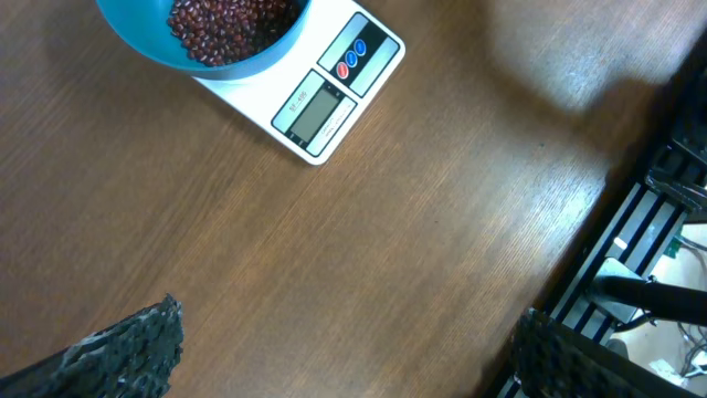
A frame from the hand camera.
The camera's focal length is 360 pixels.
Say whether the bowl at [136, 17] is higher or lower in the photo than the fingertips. higher
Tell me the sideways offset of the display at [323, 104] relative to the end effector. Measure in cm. left by 3.0 centimetres
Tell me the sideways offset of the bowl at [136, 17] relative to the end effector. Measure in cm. left by 17.5 centimetres
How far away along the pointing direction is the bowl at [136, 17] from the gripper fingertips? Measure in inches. 9.8 inches
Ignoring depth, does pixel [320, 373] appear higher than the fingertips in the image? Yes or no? no
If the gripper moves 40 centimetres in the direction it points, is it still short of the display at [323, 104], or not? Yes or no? no
